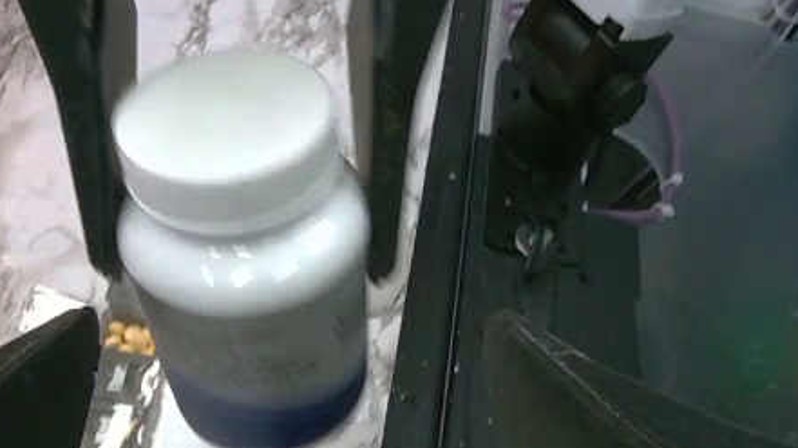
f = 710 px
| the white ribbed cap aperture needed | 3.5 cm |
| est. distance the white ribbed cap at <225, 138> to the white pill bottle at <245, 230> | 1.5 cm |
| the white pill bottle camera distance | 11.5 cm |
